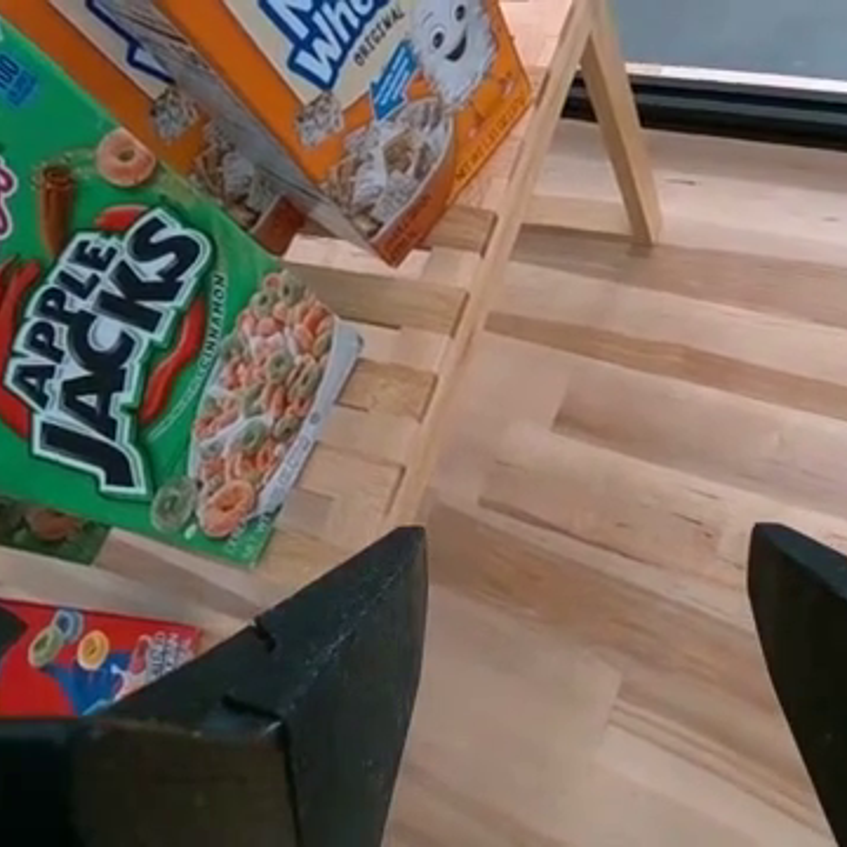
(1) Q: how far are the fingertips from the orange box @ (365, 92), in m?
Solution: about 0.137 m
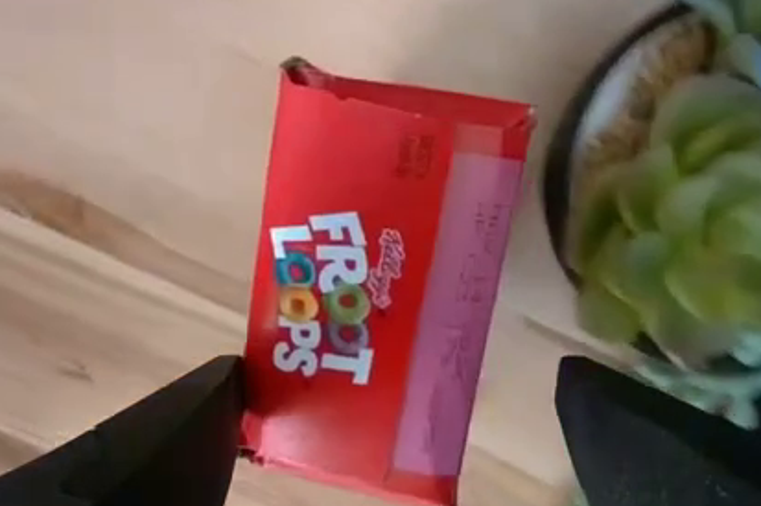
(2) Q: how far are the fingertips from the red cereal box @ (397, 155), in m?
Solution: about 0.041 m
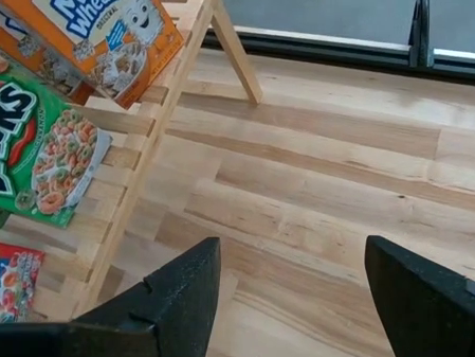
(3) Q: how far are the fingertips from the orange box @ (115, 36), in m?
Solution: about 0.196 m
